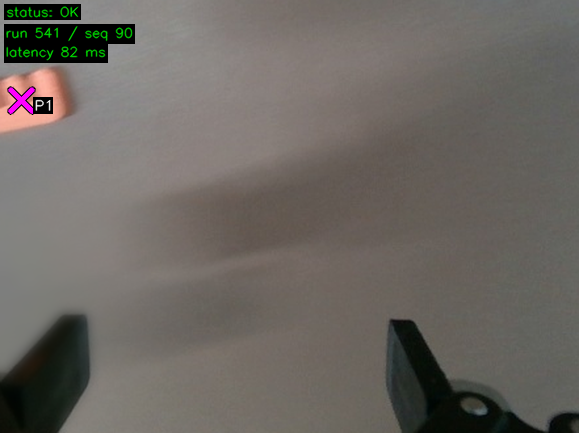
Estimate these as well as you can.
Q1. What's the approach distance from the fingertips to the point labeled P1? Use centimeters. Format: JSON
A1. {"estimate_cm": 3.3}

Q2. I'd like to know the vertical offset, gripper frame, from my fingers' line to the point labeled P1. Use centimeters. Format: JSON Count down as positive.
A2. {"down_cm": -7.9}

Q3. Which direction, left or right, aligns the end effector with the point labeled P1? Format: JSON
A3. {"estimate": "left"}

